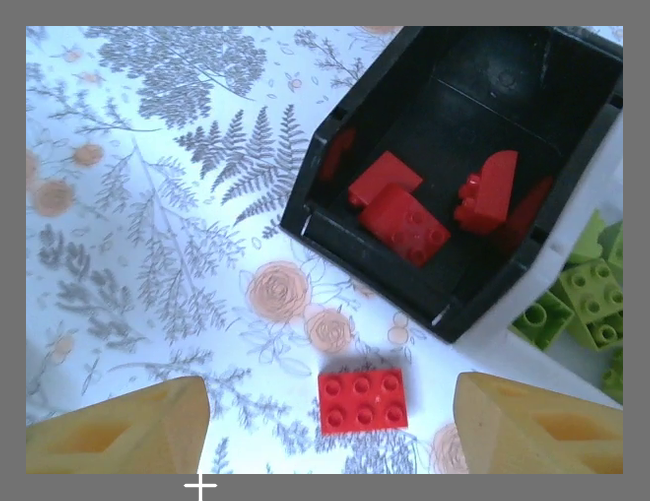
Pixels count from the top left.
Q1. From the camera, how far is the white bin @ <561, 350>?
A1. 232 millimeters

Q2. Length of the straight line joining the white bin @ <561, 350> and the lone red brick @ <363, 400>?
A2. 127 millimeters

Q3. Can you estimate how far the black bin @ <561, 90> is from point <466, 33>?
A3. 68 millimeters

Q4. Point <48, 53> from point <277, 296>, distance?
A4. 274 millimeters

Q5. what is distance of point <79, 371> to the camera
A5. 238 millimeters

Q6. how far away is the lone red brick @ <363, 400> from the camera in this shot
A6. 212 millimeters

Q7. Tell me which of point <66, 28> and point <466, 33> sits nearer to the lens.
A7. point <466, 33>

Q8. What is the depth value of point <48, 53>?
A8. 305 millimeters

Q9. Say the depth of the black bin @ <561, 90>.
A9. 232 millimeters

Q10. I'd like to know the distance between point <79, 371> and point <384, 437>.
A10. 190 millimeters

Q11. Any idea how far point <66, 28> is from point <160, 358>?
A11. 281 millimeters

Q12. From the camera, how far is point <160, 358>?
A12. 239 millimeters

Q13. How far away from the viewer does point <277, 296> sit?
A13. 248 millimeters

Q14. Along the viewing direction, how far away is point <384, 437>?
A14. 224 millimeters

